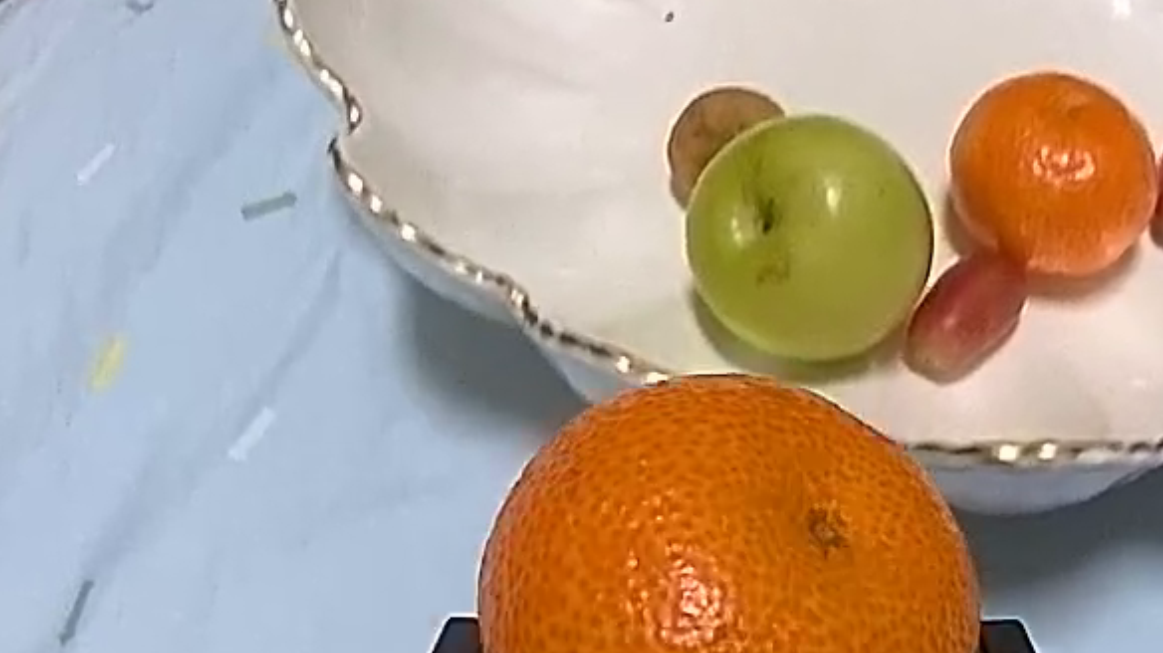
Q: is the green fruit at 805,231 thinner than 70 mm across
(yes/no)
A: Yes.
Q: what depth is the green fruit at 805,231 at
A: Close to 22.3 cm.
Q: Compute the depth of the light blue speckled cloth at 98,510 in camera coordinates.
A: Roughly 23.7 cm from the viewpoint.
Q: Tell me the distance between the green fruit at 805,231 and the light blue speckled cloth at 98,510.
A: ~16.1 cm
